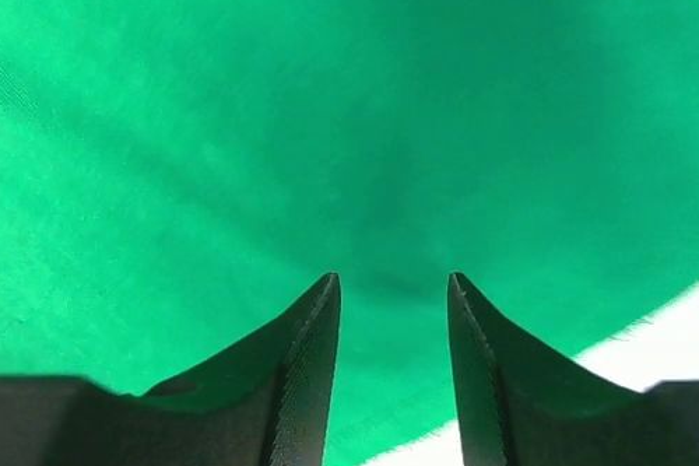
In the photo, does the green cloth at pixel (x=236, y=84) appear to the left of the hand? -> Yes.
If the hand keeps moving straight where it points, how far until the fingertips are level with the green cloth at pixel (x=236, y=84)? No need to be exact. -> About 0.04 m along the axis.
